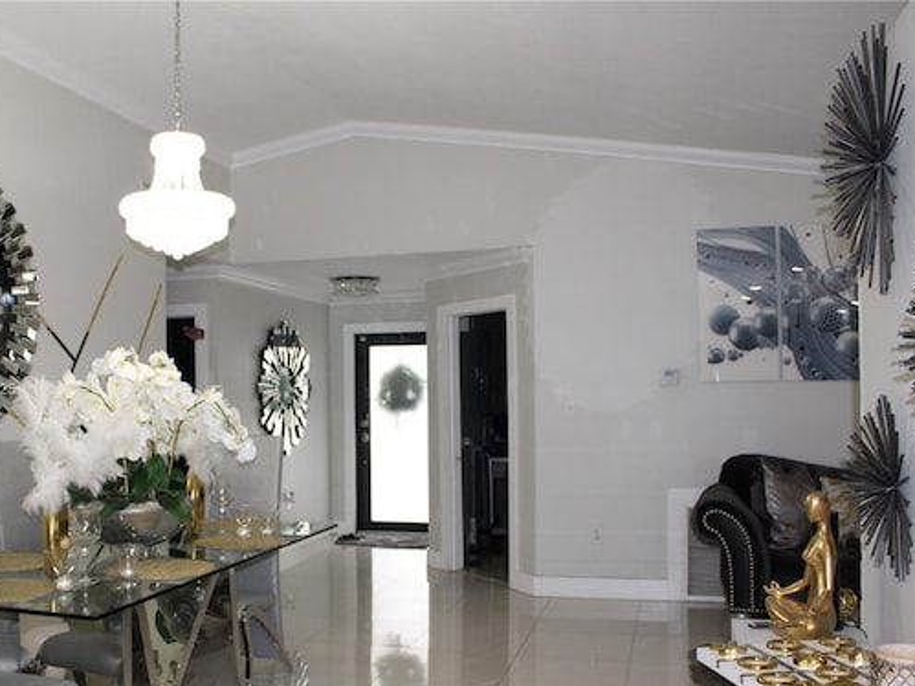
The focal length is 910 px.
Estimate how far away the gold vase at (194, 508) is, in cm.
370.4
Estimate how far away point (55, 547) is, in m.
2.811
